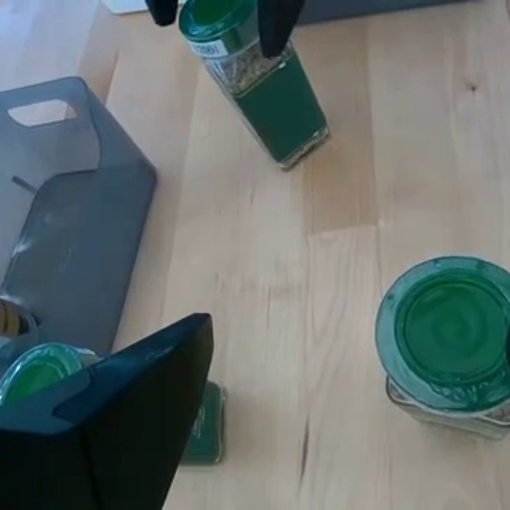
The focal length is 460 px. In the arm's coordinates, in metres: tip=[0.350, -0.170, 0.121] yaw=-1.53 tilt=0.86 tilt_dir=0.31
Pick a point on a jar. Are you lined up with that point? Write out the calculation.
Jar: at (456, 337)
Spot straight below the gripper: (408, 415)
Offset right in the picture ~ 0.025 m
Offset up in the picture ~ 0.005 m
Picture right, in the arm's axes = (cos(yaw), sin(yaw)) = (cos(-1.53), sin(-1.53)) = (0.041, -0.999)
Picture up, in the arm's axes = (-sin(yaw), cos(yaw)) = (0.999, 0.041)
Move = offset right * picture right + offset up * picture up = 0.025 * (0.041, -0.999) + 0.005 * (0.999, 0.041) = (0.006, -0.025) m
Goal = tip + move = (0.350, -0.170) + (0.006, -0.025) = (0.356, -0.195) m
Distance to move = sqrt(0.006**2 + (-0.025)**2) = 0.026 m
Lined up (within 0.02 m)? 0.026 >= 0.02, so no
